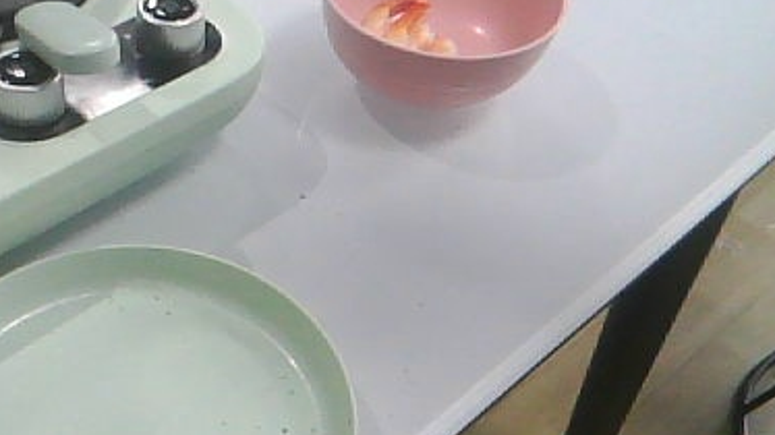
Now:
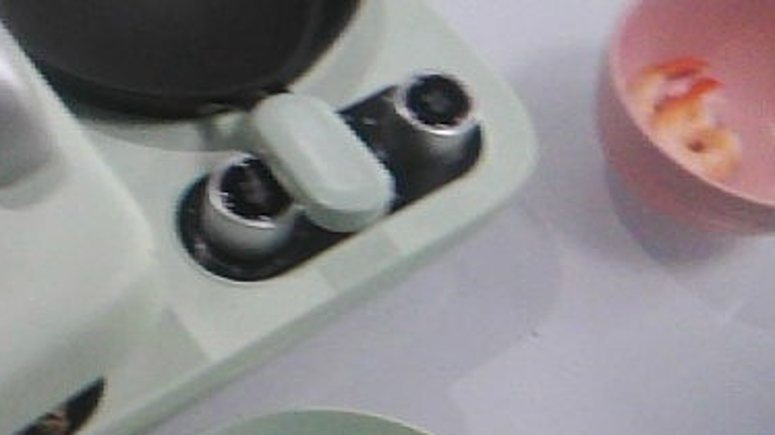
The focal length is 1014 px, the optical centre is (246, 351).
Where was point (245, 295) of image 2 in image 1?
[28, 151]
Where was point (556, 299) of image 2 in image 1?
[321, 173]
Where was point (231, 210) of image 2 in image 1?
[5, 84]
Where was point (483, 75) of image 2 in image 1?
[222, 0]
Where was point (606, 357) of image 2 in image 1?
[365, 207]
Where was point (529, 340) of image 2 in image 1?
[299, 203]
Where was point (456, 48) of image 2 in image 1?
out of view
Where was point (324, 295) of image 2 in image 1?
[95, 147]
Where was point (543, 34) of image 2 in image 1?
[299, 1]
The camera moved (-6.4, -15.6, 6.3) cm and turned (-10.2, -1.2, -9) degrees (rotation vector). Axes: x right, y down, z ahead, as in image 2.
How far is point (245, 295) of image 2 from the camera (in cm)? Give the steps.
Match in image 1: (28, 151)
Lens distortion: small
With the camera's turn undone = (28, 151) rotated by (10.2, 1.2, 9) degrees = (89, -76)
Disparity in y = -76 - 295 = -371 px
Pixels from centre = -76 - 351 = -427 px
Depth = (focal length · move down - pixels from centre · move ahead) / disparity = (1014 · (-15.6) - (-427) · 6.3) / (-371) = (-15818.4 - (-2690.1)) / (-371) = -13128.3 / (-371) = 35.4 cm
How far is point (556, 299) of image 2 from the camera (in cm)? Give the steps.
Match in image 1: (321, 173)
Lens distortion: small
With the camera's turn undone = (321, 173) rotated by (10.2, 1.2, 9) degrees = (389, -4)
Disparity in y = -4 - 299 = -303 px
Pixels from centre = -4 - 351 = -355 px
Depth = (focal length · move down - pixels from centre · move ahead) / disparity = (1014 · (-15.6) - (-355) · 6.3) / (-303) = (-15818.4 - (-2236.5)) / (-303) = -13581.9 / (-303) = 44.8 cm
